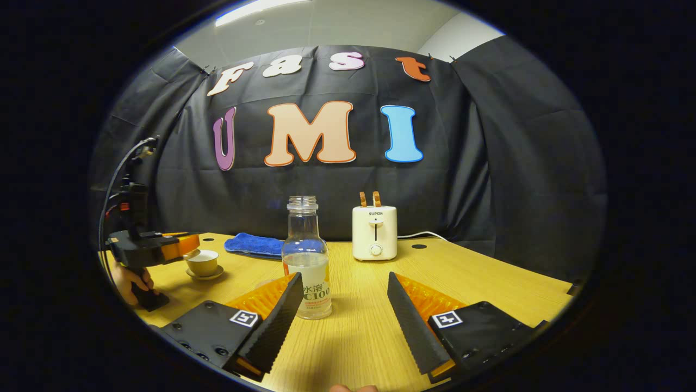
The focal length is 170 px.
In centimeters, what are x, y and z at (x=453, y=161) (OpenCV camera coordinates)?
(47.2, -23.9, 59.0)

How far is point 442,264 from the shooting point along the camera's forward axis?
38.6 centimetres

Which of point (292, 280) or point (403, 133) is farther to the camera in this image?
point (403, 133)

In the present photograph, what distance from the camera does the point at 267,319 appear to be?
0.061m

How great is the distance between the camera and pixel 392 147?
587mm

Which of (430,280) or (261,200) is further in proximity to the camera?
(261,200)

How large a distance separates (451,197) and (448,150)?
241 mm

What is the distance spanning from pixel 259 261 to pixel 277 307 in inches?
16.13

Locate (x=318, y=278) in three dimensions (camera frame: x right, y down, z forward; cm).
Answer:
(-3.7, 10.0, 18.9)

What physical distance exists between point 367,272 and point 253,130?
0.745 metres

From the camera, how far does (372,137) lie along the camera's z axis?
57.7 cm

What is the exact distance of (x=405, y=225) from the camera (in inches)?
25.93

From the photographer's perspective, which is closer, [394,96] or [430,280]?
[430,280]

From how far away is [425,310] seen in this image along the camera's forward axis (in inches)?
2.96

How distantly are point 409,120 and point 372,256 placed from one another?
61.8cm

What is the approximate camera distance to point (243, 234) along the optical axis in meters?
0.539

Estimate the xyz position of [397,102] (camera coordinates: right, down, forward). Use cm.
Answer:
(21.5, -52.9, 53.6)

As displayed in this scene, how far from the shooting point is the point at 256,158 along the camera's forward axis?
0.573 metres

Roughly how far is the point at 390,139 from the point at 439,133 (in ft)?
0.819

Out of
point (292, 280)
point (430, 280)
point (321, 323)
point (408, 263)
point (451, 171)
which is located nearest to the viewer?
point (292, 280)

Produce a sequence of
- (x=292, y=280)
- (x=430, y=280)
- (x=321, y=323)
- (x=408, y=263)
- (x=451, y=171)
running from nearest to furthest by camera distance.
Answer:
(x=292, y=280), (x=321, y=323), (x=430, y=280), (x=408, y=263), (x=451, y=171)

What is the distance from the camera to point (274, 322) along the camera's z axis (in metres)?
0.063

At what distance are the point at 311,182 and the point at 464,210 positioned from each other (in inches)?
26.83
